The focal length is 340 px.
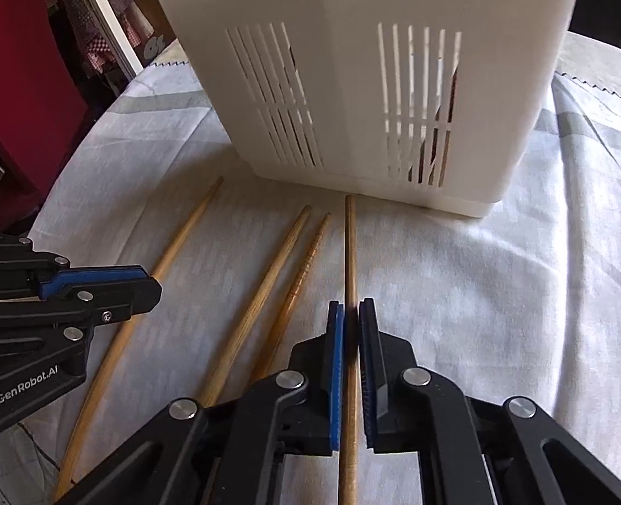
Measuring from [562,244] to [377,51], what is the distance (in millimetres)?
123

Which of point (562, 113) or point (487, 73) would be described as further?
point (562, 113)

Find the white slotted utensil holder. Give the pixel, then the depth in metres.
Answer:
[348,49], 0.088 metres

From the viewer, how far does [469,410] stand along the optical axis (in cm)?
6.5

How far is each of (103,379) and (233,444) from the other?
135 mm

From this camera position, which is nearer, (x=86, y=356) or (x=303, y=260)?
(x=86, y=356)

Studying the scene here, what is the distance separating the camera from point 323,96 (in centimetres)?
11.1

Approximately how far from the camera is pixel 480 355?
0.393 feet

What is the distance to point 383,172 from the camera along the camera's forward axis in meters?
0.139

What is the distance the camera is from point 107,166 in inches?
9.16

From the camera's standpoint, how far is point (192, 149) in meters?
0.212

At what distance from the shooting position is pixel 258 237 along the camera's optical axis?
6.62 inches

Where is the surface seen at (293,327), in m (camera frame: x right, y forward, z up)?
(-0.008, 0.144, -0.032)

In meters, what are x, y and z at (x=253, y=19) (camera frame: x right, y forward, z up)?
(-0.020, 0.088, 0.072)

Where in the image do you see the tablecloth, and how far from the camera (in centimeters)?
[597,281], 11.6 centimeters

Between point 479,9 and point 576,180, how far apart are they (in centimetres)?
13.3

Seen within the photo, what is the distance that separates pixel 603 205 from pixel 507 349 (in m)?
0.100

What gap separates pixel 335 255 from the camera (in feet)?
0.507

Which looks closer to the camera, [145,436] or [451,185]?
[145,436]
